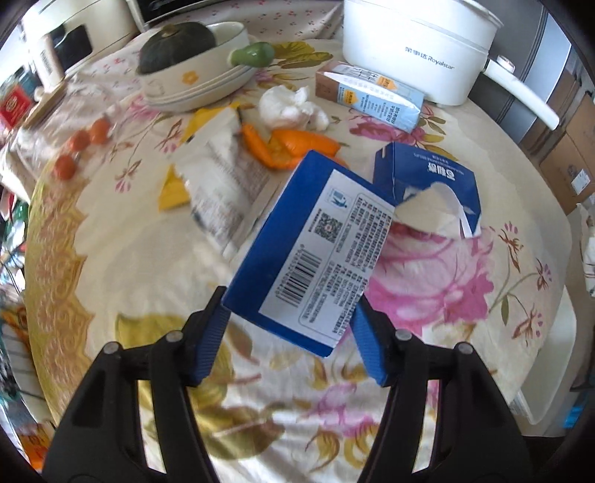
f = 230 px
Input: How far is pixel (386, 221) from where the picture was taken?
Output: roughly 11.0 centimetres
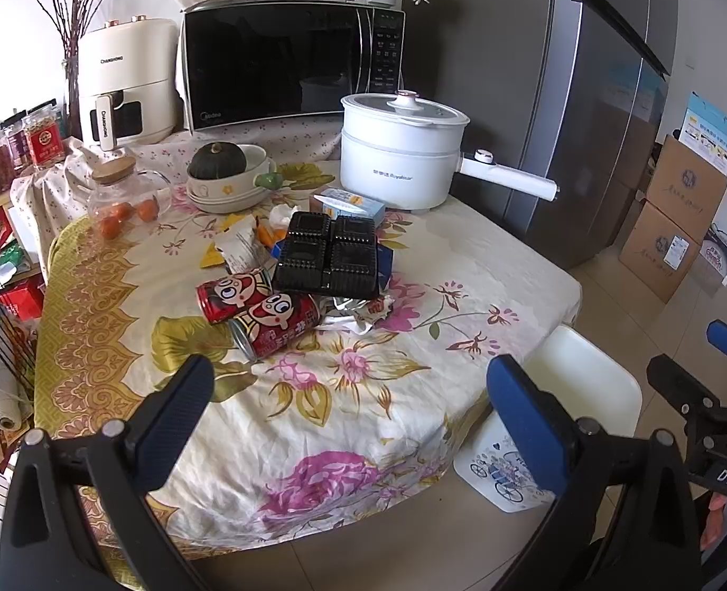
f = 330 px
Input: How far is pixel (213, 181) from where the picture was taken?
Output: roughly 44.9 centimetres
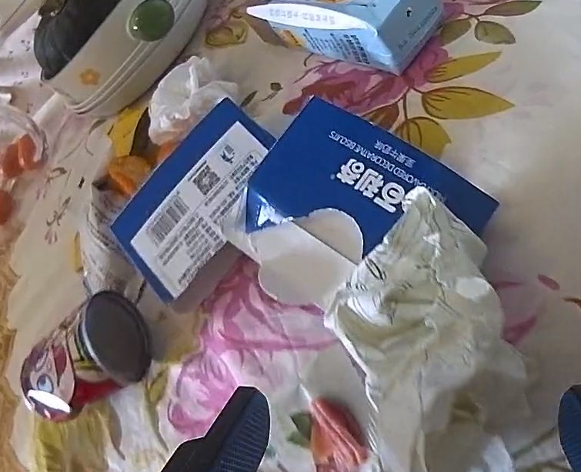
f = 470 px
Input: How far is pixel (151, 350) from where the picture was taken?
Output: roughly 25.2 centimetres
